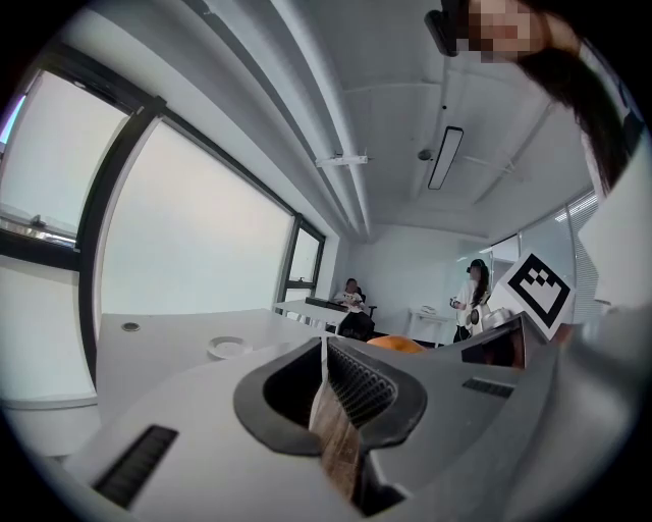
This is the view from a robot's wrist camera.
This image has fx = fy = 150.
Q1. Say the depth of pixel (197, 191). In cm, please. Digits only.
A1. 78

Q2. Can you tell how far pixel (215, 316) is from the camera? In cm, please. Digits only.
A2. 63

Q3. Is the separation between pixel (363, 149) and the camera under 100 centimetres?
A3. Nope

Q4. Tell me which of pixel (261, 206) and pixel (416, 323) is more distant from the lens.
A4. pixel (416, 323)

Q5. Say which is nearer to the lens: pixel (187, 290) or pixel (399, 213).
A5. pixel (187, 290)

